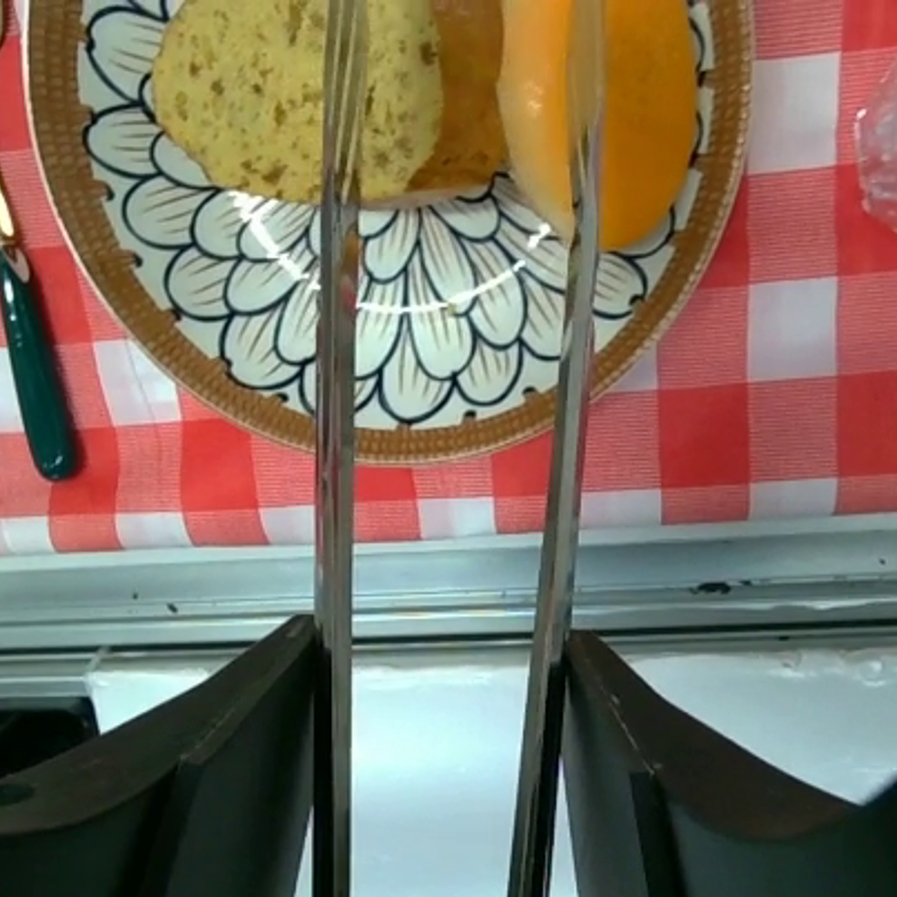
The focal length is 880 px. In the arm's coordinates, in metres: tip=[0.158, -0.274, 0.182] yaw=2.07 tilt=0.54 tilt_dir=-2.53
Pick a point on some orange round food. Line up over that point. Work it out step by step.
Orange round food: at (648, 54)
Spot straight below the gripper: (486, 452)
Error right in the image ≈ 0.042 m
Error up in the image ≈ 0.109 m
Image right, in the arm's axes = (cos(yaw), sin(yaw)) = (cos(2.07), sin(2.07)) = (-0.479, 0.878)
Image up, in the arm's axes = (-sin(yaw), cos(yaw)) = (-0.878, -0.479)
Move = error right * image right + error up * image up = 0.042 * (-0.479, 0.878) + 0.109 * (-0.878, -0.479) = (-0.116, -0.015) m
Target = tip + move = (0.158, -0.274) + (-0.116, -0.015) = (0.042, -0.289) m
Distance to move = sqrt((-0.116)^2 + (-0.015)^2) = 0.117 m
Already lined up (within 0.02 m)? 0.117 >= 0.02, so no
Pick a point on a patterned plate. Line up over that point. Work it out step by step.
Patterned plate: at (203, 268)
Spot straight below the gripper: (486, 452)
Error right in the image ≈ -0.093 m
Error up in the image ≈ 0.054 m
Image right, in the arm's axes = (cos(yaw), sin(yaw)) = (cos(2.07), sin(2.07)) = (-0.479, 0.878)
Image up, in the arm's axes = (-sin(yaw), cos(yaw)) = (-0.878, -0.479)
Move = error right * image right + error up * image up = -0.093 * (-0.479, 0.878) + 0.054 * (-0.878, -0.479) = (-0.003, -0.108) m
Target = tip + move = (0.158, -0.274) + (-0.003, -0.108) = (0.155, -0.382) m
Distance to move = sqrt((-0.003)^2 + (-0.108)^2) = 0.108 m
Already lined up (within 0.02 m)? 0.108 >= 0.02, so no
